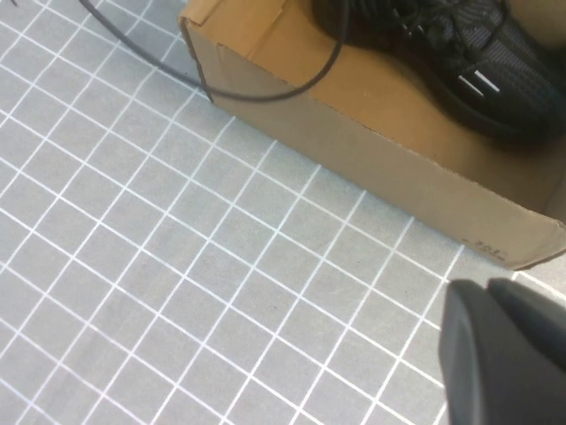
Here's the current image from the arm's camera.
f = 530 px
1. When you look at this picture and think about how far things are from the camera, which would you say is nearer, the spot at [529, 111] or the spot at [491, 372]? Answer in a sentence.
That would be the spot at [491, 372].
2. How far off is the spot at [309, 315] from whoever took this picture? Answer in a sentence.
It's about 457 mm away.
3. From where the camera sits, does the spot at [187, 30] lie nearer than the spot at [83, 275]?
Yes
